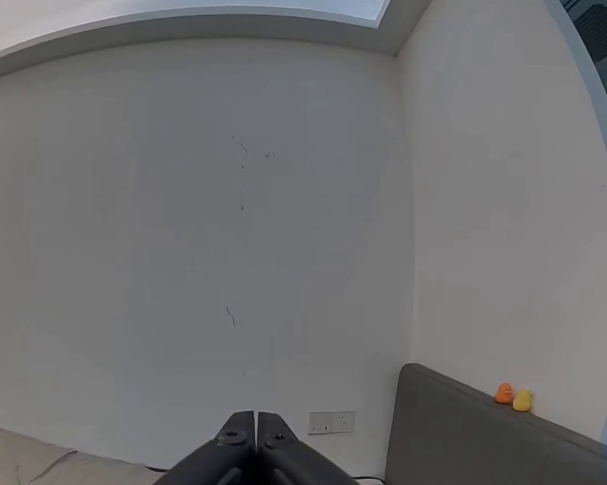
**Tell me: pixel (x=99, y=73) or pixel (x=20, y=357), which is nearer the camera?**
Pixel (x=20, y=357) is nearer.

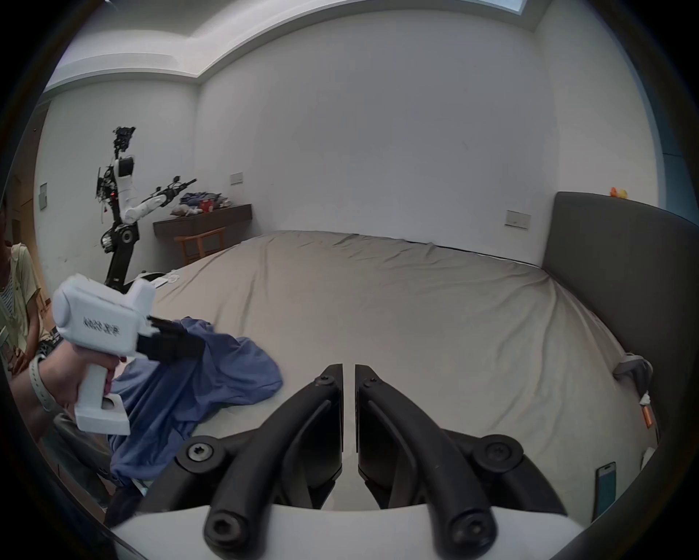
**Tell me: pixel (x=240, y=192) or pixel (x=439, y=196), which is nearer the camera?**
Pixel (x=439, y=196) is nearer.

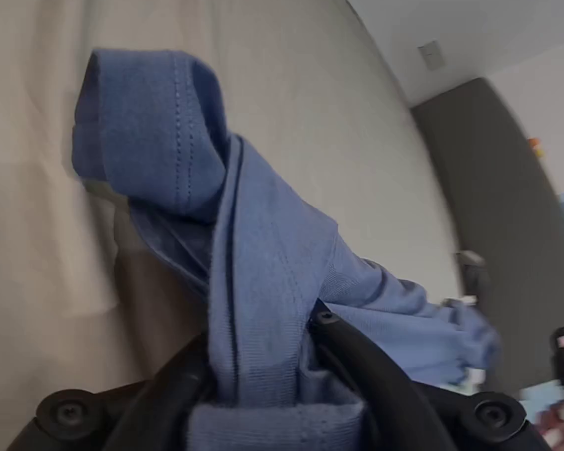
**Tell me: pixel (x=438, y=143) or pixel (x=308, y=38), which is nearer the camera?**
Pixel (x=308, y=38) is nearer.

